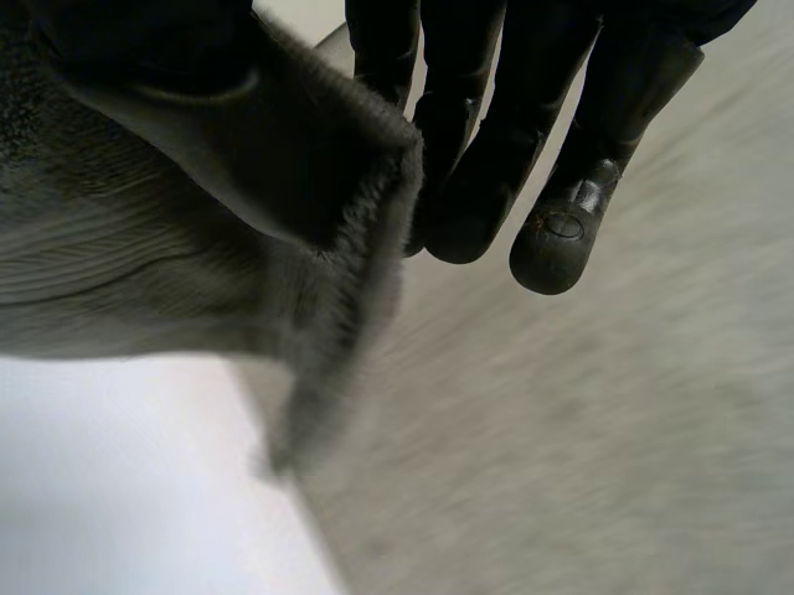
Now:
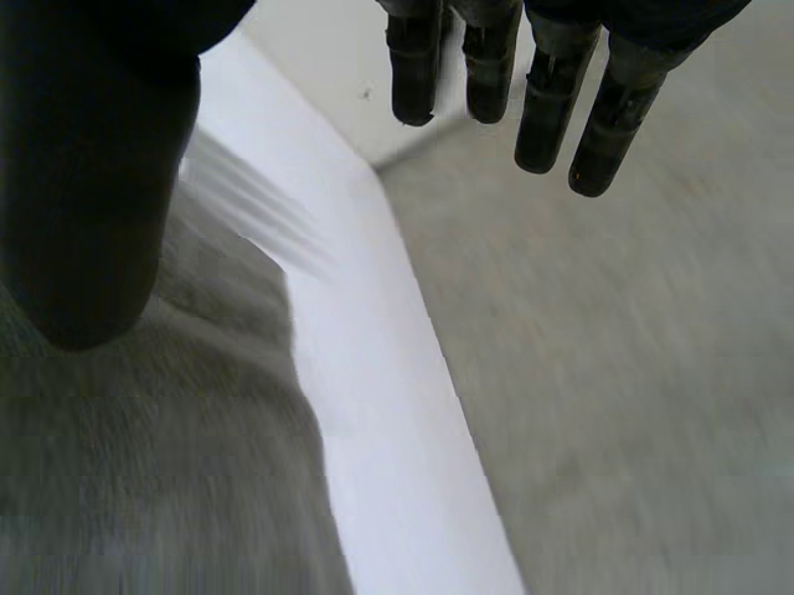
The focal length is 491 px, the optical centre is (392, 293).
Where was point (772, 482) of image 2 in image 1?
[463, 388]
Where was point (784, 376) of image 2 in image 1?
[463, 307]
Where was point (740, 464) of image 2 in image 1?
[443, 381]
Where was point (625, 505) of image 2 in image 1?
[373, 435]
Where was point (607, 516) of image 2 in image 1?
[361, 448]
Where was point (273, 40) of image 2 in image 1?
out of view
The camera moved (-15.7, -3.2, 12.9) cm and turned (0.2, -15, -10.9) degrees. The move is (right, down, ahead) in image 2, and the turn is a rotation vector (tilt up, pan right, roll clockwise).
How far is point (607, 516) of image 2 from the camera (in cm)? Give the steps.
Same point in image 1: (361, 448)
Lens distortion: small
With the camera's turn undone = (361, 448) rotated by (-0.2, 15, 10.9) degrees = (460, 455)
Parallax in x = 460 - 607 = -147 px
Pixels from centre = 460 - 392 = 68 px
Depth = (focal length × move right - pixels from centre × move ahead) / parallax = (491 × (-15.7) - 68 × 12.9) / (-147) = (-7708.7 - 877.2) / (-147) = -8585.9 / (-147) = 58.4 cm
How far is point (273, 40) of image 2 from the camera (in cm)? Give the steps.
Same point in image 1: out of view, so can't triangulate
Depth ≈ 64.6 cm
